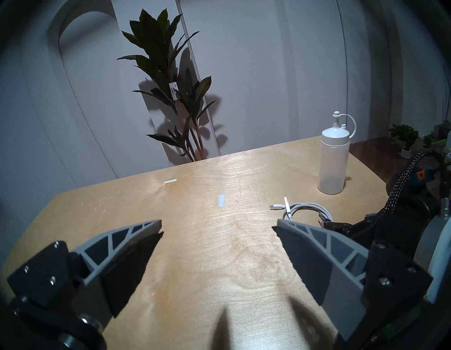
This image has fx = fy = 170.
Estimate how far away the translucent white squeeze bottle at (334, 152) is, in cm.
30.5
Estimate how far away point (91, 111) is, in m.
1.59
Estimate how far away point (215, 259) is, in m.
0.28
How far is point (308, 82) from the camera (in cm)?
136.4
